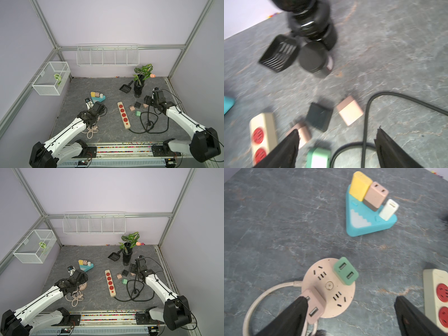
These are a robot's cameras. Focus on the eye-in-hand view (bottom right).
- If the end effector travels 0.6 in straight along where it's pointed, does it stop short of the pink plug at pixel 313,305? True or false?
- True
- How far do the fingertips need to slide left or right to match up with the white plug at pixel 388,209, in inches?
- Right by 3 in
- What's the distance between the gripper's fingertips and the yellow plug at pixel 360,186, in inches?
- 8 in
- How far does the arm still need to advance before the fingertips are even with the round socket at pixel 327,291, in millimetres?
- 71 mm
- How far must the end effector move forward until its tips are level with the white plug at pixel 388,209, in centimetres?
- 17 cm
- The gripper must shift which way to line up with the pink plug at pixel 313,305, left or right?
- Left
